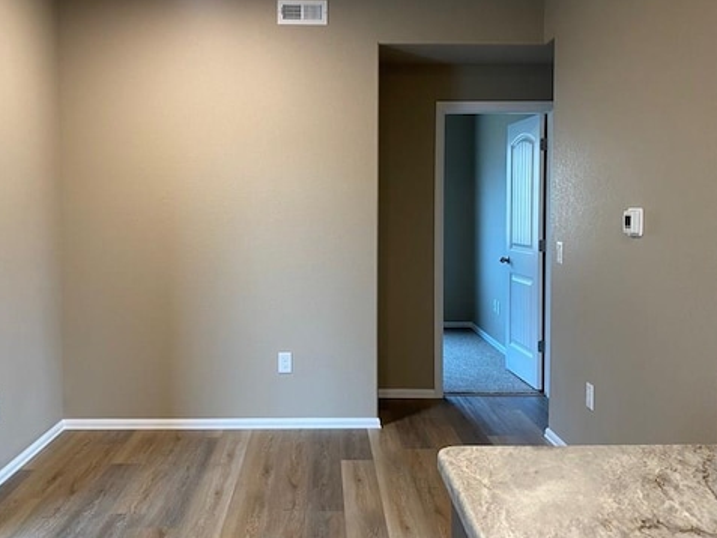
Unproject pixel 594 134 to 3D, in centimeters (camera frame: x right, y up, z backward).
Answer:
(111, 64, -284)

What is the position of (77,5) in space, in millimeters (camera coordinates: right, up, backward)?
(-1623, 1523, -3374)

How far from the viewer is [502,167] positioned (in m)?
5.52

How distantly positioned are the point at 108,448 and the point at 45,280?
99 centimetres

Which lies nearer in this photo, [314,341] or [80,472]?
[80,472]

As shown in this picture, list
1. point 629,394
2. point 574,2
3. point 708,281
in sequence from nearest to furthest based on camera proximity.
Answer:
point 708,281, point 629,394, point 574,2

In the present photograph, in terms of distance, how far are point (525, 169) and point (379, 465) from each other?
8.63 ft

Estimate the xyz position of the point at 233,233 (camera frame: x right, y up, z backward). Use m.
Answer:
(-0.74, 0.21, -3.51)

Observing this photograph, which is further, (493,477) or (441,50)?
(441,50)

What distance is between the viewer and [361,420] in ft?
11.9

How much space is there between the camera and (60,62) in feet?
11.1

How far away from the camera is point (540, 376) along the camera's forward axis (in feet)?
14.8

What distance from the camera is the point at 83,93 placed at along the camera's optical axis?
3419 millimetres

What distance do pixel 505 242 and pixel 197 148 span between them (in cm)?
293

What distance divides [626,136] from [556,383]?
1482 millimetres

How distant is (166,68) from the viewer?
342 cm

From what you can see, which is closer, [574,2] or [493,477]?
[493,477]

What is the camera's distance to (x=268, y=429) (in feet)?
11.8

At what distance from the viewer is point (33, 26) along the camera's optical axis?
3.11 meters

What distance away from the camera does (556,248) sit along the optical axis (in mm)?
3331

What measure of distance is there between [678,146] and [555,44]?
1433 millimetres

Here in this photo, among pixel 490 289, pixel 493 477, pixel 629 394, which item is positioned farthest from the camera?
pixel 490 289

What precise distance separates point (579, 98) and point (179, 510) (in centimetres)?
270
